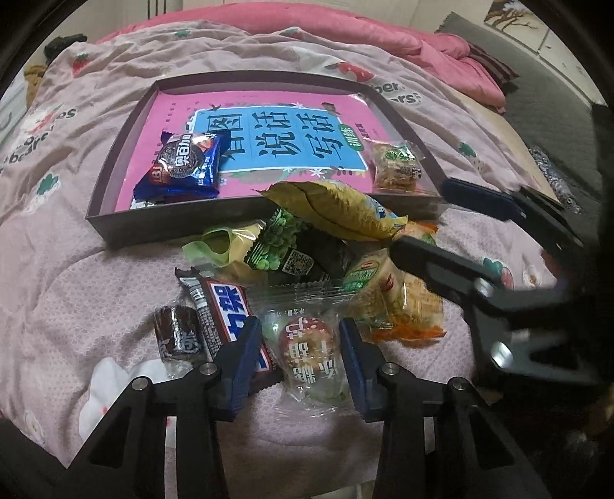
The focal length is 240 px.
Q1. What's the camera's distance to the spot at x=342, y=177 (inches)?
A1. I'd estimate 7.8 inches.

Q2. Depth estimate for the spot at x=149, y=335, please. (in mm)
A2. Approximately 115 millimetres.

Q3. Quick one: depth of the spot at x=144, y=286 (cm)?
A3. 12.7 centimetres or so.

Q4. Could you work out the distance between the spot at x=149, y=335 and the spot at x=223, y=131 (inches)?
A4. Around 6.3 inches, point to point.

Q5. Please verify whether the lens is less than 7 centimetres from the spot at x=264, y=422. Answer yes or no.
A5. No.

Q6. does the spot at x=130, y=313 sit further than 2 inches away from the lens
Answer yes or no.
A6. Yes.

